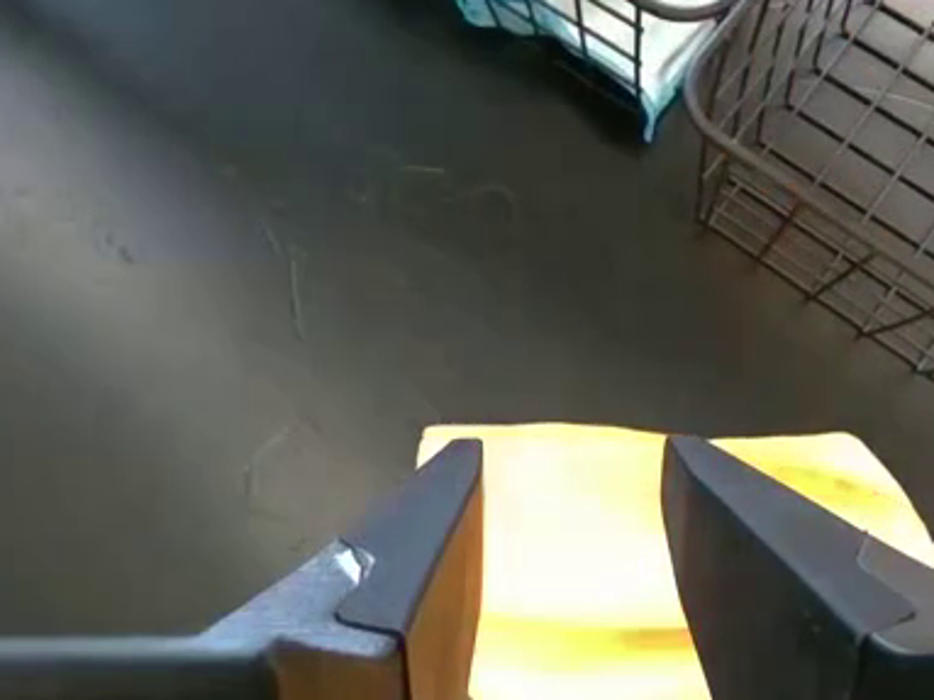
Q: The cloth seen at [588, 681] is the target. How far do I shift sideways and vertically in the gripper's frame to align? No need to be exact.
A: 1 in to the right, then 7 in down.
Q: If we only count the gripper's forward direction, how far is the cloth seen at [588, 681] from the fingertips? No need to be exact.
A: Roughly 6 in.
